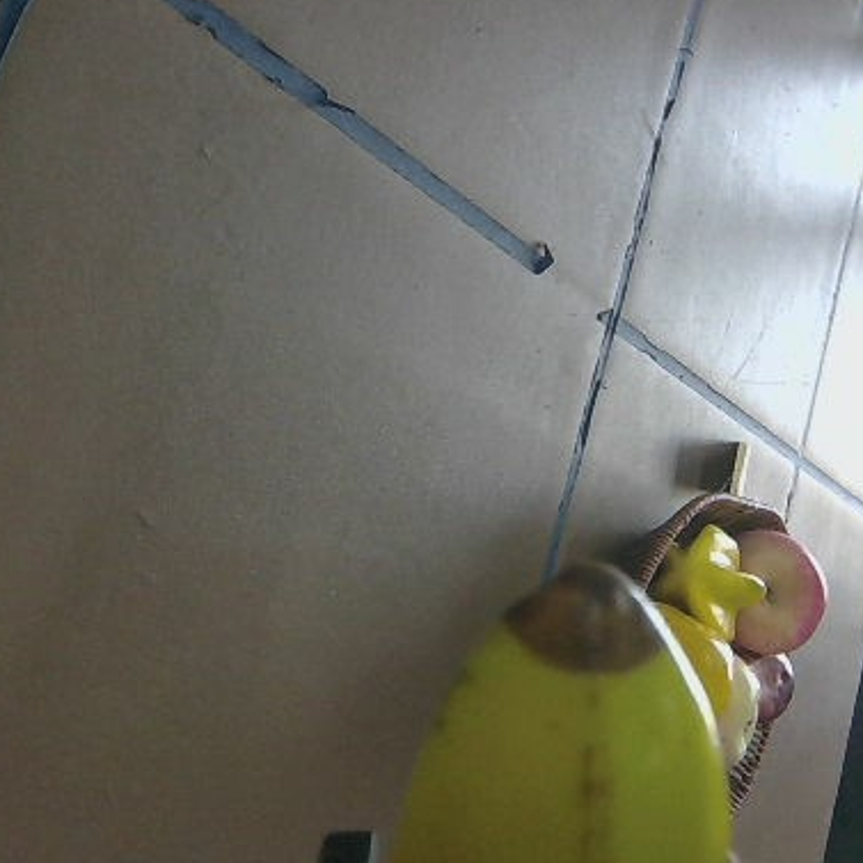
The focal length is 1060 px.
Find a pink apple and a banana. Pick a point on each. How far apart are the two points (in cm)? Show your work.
Pink apple: pixel (777, 623), depth ≈ 71.6 cm
Banana: pixel (573, 742), depth ≈ 18.7 cm
Gap across the image ≈ 23.7 cm
Depth gap = 71.6 - 18.7 = 52.9 cm
Distance = sqrt(gap across the image^2 + depth gap^2) = sqrt(23.7^2 + 52.9^2) = 58.0 cm
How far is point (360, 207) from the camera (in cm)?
42.9
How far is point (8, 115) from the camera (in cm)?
30.2
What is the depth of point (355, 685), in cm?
46.5
